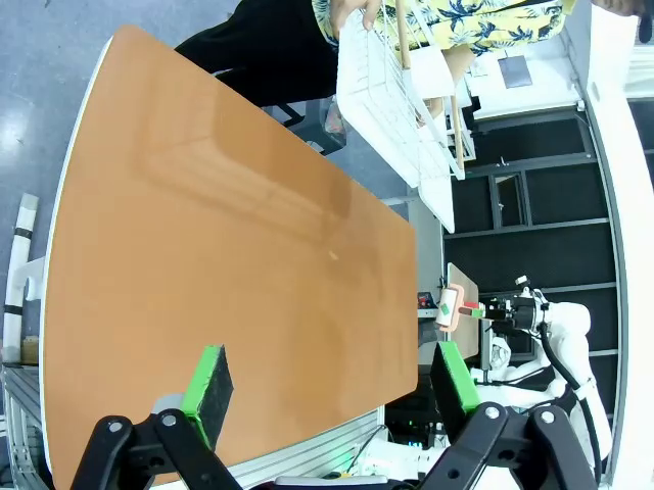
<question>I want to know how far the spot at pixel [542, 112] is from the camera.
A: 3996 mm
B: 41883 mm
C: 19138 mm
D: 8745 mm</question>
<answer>A</answer>
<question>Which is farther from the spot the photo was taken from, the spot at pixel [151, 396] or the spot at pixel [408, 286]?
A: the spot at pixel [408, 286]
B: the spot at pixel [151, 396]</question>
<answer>A</answer>
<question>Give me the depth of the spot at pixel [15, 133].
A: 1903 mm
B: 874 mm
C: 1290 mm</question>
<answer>B</answer>
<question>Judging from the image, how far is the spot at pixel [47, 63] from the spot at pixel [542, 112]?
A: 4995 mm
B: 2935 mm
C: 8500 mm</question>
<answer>A</answer>
